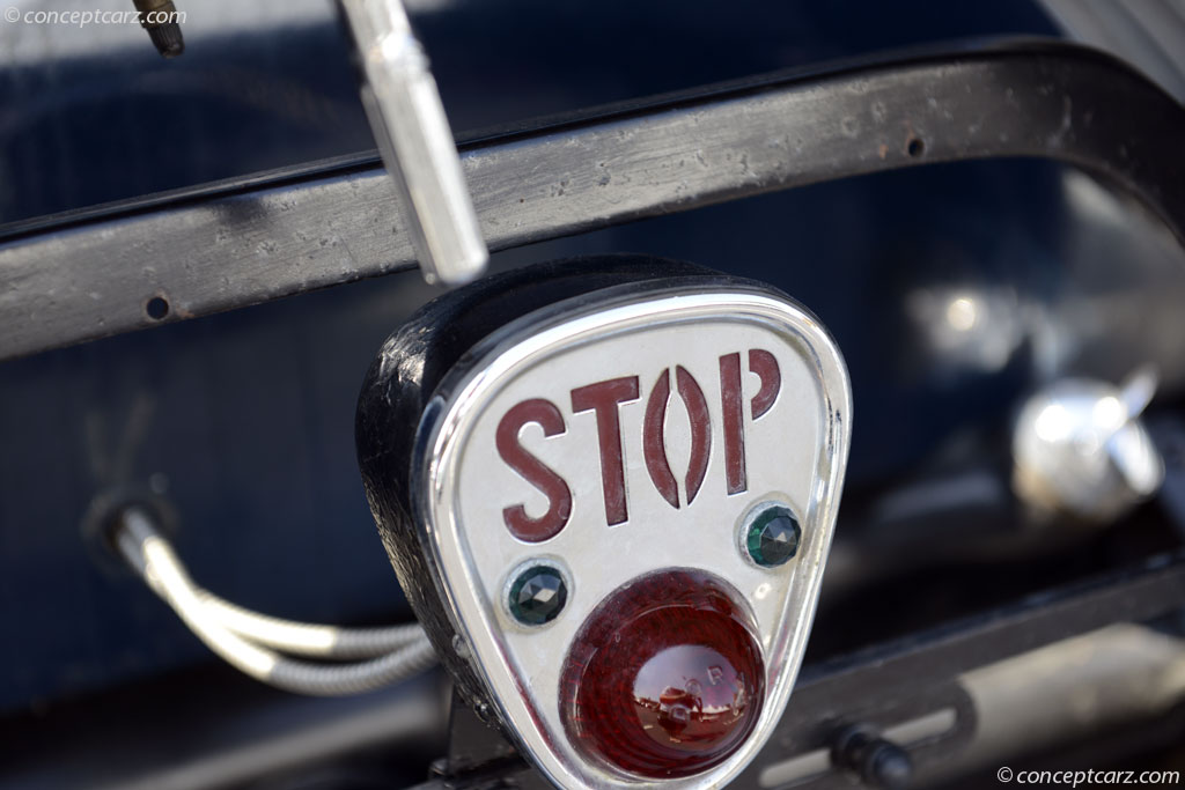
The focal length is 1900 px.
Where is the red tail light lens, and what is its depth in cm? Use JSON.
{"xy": [664, 677], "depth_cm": 56.2}
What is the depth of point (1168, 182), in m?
0.675
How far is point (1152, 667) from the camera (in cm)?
83.1
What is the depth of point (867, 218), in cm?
83.3
